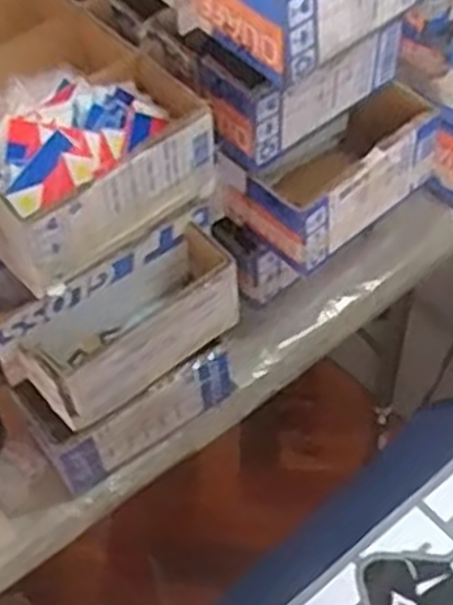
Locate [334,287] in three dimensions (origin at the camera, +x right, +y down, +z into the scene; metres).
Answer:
(0.098, -0.013, 0.812)

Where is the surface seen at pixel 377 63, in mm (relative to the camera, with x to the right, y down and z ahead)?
(116, -181, 696)

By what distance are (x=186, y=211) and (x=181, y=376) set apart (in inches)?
4.88

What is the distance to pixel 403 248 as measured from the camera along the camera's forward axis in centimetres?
83.6

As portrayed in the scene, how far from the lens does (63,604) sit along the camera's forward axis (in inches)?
56.37

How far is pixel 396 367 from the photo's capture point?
1.156 meters

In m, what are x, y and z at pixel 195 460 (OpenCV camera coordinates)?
(-0.052, 0.269, 1.501)

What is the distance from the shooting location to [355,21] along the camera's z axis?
0.607m

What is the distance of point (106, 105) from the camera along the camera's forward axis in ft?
2.045

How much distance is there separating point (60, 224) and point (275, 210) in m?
0.182

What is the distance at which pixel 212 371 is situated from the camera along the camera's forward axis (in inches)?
27.44

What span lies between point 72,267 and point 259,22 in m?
0.201

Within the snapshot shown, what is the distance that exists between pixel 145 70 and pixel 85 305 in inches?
6.77

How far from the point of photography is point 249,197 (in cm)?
69.3

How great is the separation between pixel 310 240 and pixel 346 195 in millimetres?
44

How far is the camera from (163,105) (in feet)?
2.146

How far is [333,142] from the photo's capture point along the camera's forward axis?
2.617ft
